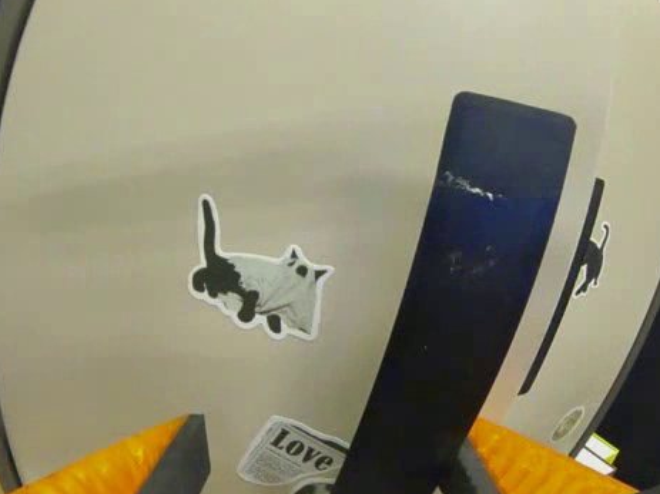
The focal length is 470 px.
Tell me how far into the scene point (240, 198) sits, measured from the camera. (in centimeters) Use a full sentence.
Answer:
Relative to the camera, point (240, 198) sits at a depth of 12.1 centimeters.
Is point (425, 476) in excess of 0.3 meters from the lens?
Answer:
nope
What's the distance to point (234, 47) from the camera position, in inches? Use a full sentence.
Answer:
Point (234, 47) appears at a camera distance of 4.3 inches.
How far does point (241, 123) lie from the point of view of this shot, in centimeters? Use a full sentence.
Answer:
Seen from the camera, point (241, 123) lies at a depth of 11.5 centimeters.
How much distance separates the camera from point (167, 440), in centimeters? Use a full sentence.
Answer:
Relative to the camera, point (167, 440) sits at a depth of 12.2 centimeters.
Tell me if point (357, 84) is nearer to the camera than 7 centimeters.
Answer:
nope
